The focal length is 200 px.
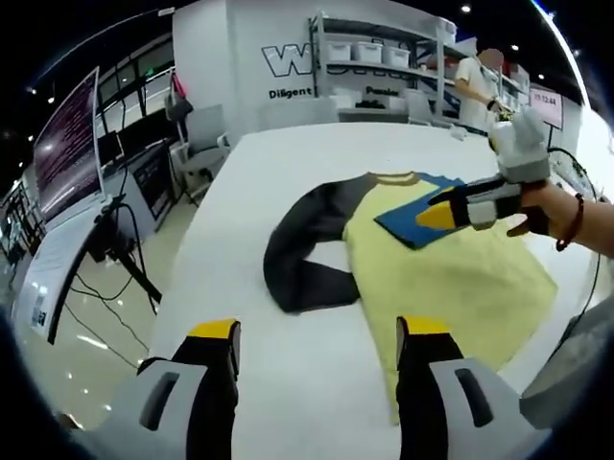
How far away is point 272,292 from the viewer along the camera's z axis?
0.722 ft

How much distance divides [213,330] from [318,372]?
0.12 m

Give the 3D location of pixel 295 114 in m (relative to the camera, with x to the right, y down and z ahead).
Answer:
(-0.088, -0.648, 1.011)

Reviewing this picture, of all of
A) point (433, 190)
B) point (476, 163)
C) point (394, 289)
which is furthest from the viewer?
point (476, 163)

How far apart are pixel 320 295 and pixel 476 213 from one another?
0.649ft

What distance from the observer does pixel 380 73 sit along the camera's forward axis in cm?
208.8

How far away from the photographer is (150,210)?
147.5 cm

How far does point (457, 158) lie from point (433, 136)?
31.3 centimetres

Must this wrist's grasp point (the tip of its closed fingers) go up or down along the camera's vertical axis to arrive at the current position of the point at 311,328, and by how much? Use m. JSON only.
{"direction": "down", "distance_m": 0.052}

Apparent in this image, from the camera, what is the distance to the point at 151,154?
56.50 inches

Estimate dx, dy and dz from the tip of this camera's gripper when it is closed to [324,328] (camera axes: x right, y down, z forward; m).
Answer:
(0.016, 0.052, 0.070)

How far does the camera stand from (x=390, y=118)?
219.4cm

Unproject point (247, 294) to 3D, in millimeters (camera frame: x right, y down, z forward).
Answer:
(-79, 79, 232)

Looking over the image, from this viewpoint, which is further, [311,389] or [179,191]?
[179,191]

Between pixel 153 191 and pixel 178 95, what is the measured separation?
3.729 ft

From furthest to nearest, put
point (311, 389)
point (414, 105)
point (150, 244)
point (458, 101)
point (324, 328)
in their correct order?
1. point (458, 101)
2. point (414, 105)
3. point (150, 244)
4. point (324, 328)
5. point (311, 389)

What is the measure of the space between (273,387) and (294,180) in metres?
0.40

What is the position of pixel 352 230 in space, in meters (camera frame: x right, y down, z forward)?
(0.060, 0.001, 0.292)

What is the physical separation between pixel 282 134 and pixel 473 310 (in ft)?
2.99

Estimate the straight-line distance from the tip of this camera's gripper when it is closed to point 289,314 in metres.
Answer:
0.10

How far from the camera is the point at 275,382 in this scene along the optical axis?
0.492 feet

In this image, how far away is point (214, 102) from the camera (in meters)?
1.81

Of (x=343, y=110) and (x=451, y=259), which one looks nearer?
(x=451, y=259)

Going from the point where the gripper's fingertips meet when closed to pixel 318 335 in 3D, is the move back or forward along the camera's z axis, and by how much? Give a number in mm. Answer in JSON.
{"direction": "forward", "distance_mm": 63}

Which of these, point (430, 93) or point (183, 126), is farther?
point (430, 93)

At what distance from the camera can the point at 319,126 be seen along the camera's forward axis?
93.7 cm

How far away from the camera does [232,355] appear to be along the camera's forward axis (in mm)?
77
